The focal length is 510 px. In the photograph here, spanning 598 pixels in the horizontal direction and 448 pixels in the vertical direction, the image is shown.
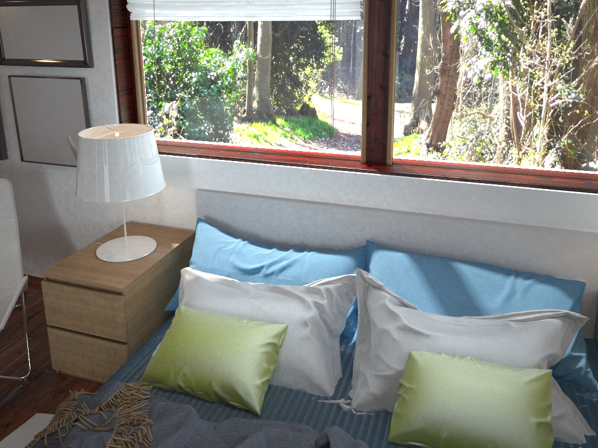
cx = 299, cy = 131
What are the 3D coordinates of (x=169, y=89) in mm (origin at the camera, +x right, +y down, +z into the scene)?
(-693, -226, 2730)

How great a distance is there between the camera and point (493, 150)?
89.0 inches

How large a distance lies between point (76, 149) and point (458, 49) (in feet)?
6.75

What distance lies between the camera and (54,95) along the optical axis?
109 inches

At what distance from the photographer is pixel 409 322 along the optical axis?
1791 millimetres

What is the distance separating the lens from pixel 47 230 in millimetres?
3048

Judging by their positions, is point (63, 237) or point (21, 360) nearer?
point (21, 360)

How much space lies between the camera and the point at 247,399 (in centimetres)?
170

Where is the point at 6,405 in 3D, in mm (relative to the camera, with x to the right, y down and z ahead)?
(-1247, 1168, 2170)

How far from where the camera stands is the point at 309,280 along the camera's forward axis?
2.18 m

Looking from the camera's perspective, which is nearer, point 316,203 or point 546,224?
point 546,224

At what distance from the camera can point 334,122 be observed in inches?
97.3

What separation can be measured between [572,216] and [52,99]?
2.60 m

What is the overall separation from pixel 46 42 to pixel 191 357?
1.84 m

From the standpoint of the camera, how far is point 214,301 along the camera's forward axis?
2039 millimetres

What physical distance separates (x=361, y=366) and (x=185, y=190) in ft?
4.22

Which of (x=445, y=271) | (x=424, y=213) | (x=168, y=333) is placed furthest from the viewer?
(x=424, y=213)

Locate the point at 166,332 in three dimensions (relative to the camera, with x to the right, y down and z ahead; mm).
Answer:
(-501, 763, 1932)

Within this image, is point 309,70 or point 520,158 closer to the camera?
point 520,158

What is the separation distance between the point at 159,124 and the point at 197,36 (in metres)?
0.55

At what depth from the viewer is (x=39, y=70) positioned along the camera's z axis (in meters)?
2.81

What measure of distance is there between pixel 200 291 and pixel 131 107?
1.17 m

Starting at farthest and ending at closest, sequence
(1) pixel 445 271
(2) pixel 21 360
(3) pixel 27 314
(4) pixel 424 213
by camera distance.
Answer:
(3) pixel 27 314 → (2) pixel 21 360 → (4) pixel 424 213 → (1) pixel 445 271
